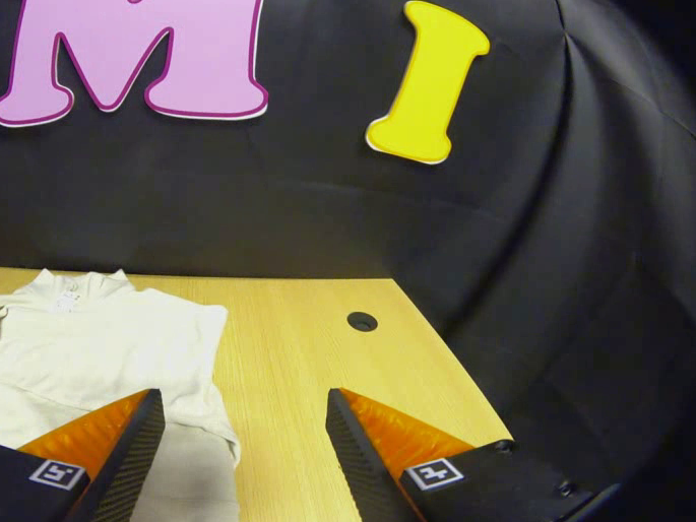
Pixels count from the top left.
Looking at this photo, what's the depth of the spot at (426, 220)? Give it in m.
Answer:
I'd say 0.610 m.
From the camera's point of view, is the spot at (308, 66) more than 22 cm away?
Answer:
yes
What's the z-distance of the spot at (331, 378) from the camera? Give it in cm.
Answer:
Looks like 42.4 cm.
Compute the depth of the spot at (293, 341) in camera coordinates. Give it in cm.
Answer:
That's 47.0 cm.
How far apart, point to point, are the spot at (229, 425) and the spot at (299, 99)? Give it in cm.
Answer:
About 46.1 cm apart.
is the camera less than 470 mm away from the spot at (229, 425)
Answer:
yes
